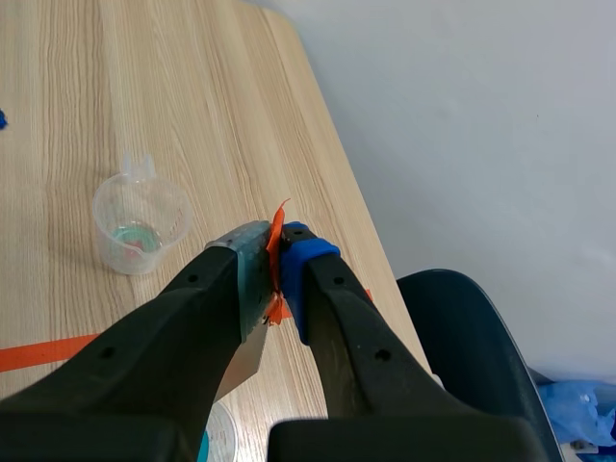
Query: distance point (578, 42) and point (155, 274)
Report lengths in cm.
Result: Close to 87.2 cm.
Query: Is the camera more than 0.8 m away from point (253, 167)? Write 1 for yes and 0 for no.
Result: 0
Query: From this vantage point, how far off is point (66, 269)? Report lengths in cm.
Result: Its depth is about 39.6 cm.
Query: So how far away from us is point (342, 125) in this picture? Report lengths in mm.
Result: Approximately 1024 mm.
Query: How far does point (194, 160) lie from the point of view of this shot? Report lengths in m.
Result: Point (194, 160) sits about 0.544 m away.
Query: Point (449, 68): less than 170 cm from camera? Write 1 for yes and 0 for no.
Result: 1
